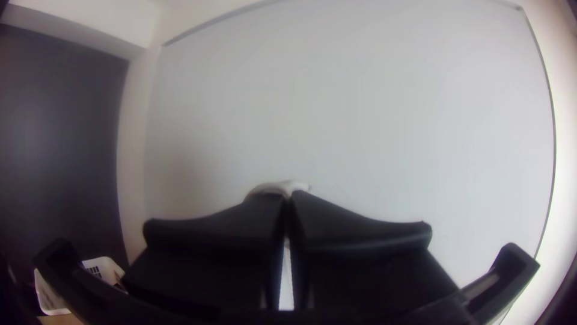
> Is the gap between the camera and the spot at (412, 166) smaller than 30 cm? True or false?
false
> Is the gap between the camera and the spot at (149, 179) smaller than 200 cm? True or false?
true
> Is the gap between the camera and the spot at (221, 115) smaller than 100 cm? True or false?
true
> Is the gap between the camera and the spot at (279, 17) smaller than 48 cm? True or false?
false
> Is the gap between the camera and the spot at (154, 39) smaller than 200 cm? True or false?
true
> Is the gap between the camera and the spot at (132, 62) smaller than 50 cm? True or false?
false
